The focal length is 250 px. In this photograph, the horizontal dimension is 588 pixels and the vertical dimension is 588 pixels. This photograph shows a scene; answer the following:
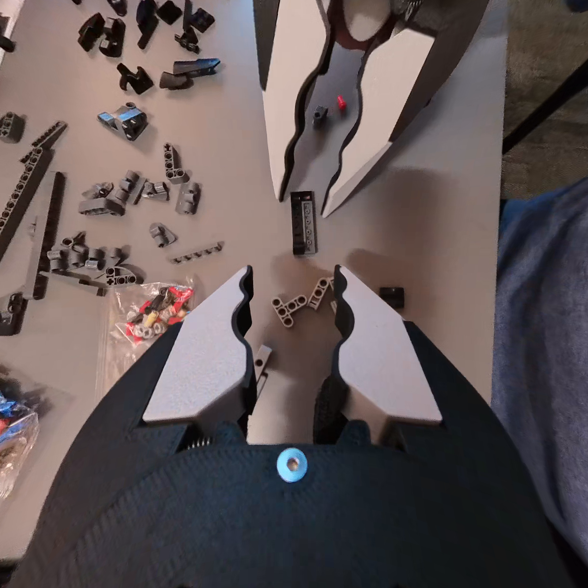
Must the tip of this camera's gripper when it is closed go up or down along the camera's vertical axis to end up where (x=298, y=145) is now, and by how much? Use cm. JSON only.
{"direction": "up", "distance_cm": 10.4}

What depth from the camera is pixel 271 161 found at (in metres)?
0.161

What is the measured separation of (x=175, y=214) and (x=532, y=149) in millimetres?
1426

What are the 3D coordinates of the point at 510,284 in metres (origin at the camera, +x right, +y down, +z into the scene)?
(0.161, -0.007, 0.183)

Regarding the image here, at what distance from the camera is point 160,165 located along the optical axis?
0.201 meters

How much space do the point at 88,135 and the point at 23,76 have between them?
8.8 centimetres

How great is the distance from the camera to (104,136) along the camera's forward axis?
206 millimetres

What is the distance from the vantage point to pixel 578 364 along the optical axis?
13.7 centimetres

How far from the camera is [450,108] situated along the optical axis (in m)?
0.197

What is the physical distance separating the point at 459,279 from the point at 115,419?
0.207 metres

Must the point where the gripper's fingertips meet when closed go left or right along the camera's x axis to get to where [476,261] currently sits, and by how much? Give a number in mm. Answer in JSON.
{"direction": "right", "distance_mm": 133}

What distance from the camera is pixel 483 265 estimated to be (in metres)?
0.180

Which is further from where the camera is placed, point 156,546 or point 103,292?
point 103,292

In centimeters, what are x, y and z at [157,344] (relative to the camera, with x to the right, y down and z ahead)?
(-4.5, 1.7, 8.2)

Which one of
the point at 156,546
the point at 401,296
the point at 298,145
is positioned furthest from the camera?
the point at 298,145

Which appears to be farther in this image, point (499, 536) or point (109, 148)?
point (109, 148)

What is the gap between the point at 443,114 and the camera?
197mm

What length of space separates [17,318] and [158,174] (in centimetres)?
15.3

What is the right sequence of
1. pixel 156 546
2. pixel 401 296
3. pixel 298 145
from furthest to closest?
pixel 298 145, pixel 401 296, pixel 156 546

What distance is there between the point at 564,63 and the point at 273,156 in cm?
167.6

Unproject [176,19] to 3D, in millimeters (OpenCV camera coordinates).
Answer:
(-104, -244, 219)

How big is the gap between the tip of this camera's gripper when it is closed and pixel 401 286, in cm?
8.4

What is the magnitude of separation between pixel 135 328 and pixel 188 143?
0.153m

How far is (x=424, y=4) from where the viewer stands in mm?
99

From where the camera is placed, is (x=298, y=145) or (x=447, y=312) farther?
(x=298, y=145)

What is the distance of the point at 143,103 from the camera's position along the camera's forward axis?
0.209m

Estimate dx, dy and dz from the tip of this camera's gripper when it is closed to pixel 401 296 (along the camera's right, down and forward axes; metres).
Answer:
(0.075, 0.017, 0.022)
